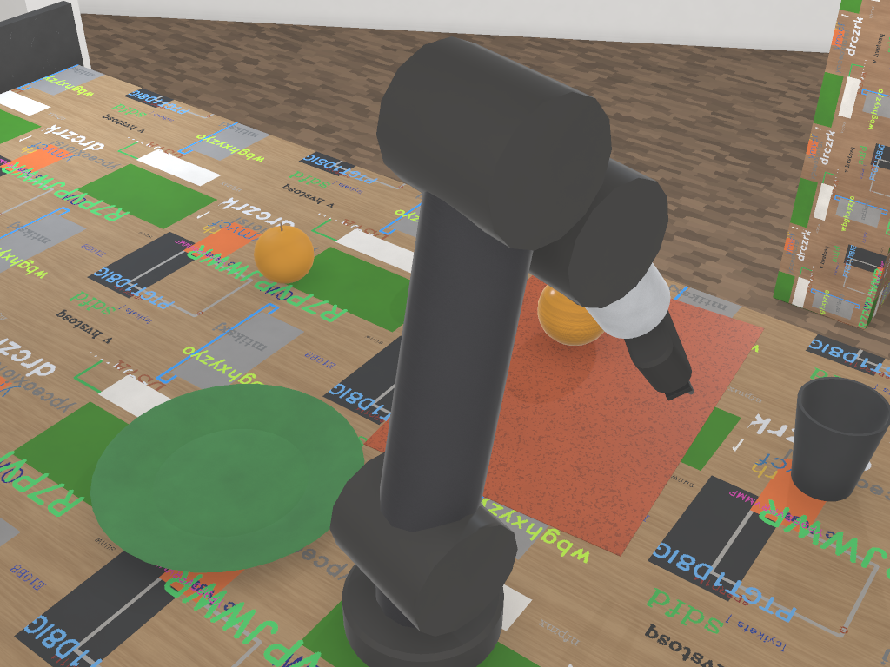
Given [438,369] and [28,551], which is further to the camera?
[28,551]

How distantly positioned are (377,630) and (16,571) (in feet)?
1.080

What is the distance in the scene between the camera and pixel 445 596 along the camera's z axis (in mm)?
775

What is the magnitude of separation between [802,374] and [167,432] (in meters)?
0.663

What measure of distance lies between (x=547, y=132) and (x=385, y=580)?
0.358m

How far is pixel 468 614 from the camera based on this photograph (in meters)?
0.810

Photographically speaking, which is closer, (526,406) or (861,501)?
(861,501)

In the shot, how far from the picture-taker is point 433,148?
62.7 cm

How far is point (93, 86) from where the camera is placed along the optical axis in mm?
1729

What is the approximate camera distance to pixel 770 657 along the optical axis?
846mm

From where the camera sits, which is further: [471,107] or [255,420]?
[255,420]

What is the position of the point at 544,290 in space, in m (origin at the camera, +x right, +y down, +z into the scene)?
(0.108, -0.047, 1.158)

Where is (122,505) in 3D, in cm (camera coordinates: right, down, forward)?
(-29.1, 15.5, 95.9)

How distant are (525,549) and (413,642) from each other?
0.162 m

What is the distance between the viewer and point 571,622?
873 mm

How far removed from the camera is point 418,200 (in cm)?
143.5

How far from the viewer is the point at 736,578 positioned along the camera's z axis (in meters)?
0.911
